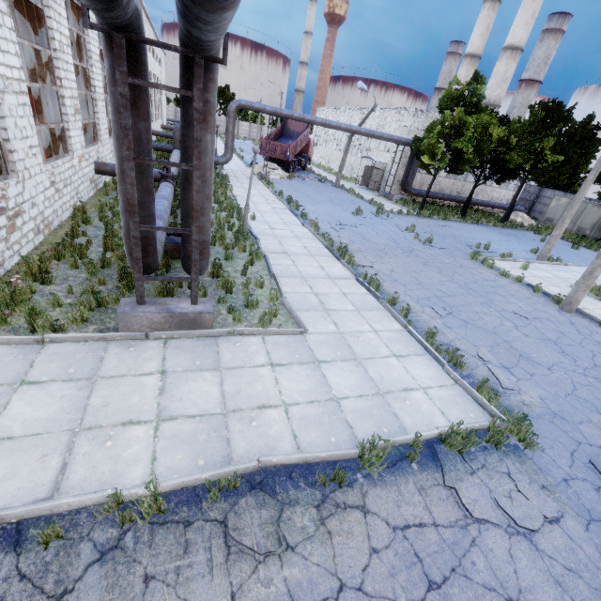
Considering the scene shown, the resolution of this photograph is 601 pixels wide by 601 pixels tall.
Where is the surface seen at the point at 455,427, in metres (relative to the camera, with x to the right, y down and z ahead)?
(2.69, 2.20, 5.20)

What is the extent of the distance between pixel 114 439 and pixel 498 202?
43709 millimetres

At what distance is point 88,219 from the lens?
33.8 feet

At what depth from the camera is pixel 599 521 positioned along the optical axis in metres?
4.44

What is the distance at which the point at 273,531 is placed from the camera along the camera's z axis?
3553mm

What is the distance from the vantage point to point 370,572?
3396 mm

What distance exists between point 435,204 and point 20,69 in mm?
32129

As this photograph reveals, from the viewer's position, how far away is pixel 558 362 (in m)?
8.26

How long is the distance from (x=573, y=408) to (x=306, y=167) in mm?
36200

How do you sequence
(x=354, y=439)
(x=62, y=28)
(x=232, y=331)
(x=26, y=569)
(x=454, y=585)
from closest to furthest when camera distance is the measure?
(x=26, y=569)
(x=454, y=585)
(x=354, y=439)
(x=232, y=331)
(x=62, y=28)

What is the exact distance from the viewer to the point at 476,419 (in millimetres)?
5785

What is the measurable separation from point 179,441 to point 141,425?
641 mm

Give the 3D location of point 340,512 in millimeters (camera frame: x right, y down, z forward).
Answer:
(516, 2739, 3887)

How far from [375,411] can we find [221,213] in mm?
12245

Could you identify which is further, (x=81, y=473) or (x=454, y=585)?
(x=81, y=473)

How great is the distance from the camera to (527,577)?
3645 mm

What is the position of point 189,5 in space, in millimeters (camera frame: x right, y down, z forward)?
(-924, -2453, 2496)

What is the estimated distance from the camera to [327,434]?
487 cm

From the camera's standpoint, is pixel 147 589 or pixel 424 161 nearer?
pixel 147 589

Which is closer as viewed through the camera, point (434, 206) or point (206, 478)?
point (206, 478)

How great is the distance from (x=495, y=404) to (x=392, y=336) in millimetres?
2603

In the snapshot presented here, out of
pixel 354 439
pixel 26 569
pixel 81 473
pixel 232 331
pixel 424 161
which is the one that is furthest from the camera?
pixel 424 161

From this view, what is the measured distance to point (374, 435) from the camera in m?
4.55
